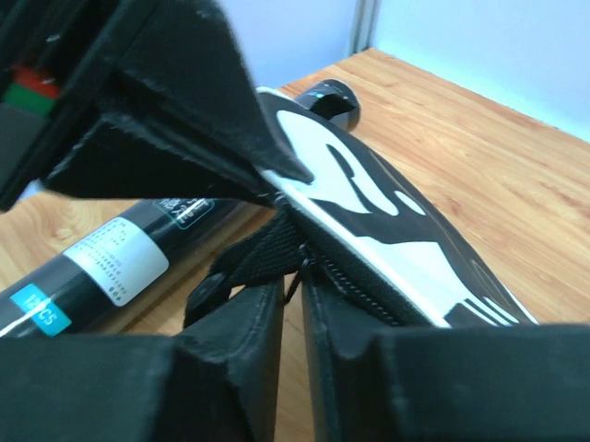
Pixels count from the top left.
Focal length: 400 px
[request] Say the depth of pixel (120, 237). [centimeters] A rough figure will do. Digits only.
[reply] 26
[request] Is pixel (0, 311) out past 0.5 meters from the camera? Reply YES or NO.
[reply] NO
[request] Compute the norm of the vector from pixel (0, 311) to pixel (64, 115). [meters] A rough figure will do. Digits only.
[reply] 0.21
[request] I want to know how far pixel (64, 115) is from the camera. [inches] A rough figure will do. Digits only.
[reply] 3
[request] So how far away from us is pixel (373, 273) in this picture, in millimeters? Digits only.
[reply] 101
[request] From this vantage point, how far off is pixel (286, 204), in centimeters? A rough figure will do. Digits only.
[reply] 12
